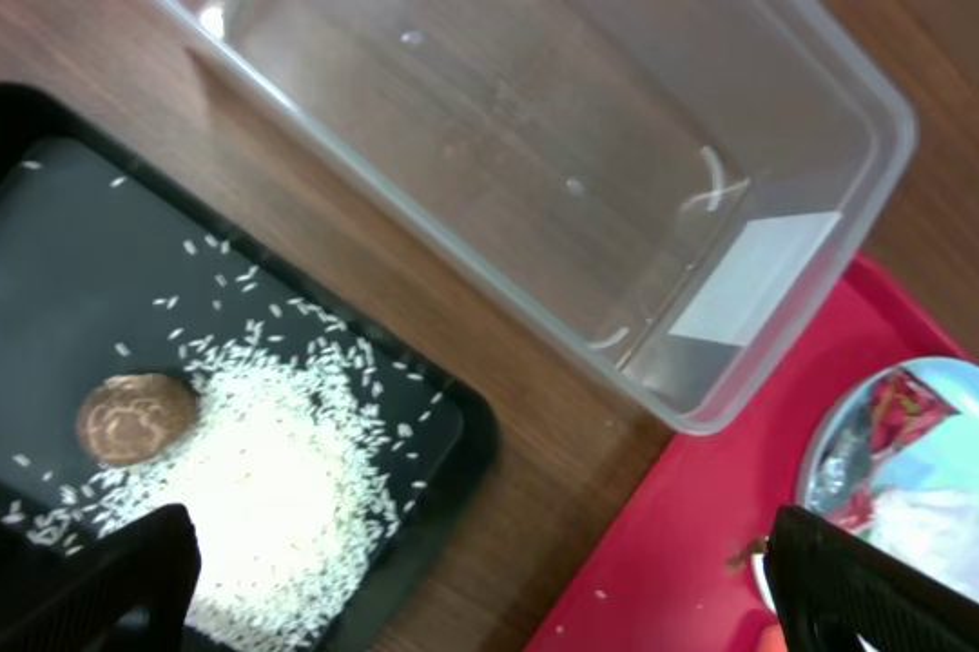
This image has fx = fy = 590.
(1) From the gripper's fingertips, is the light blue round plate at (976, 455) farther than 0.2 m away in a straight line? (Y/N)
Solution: Y
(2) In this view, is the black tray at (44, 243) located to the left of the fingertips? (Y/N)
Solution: Y
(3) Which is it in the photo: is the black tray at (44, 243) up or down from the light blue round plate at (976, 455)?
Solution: up
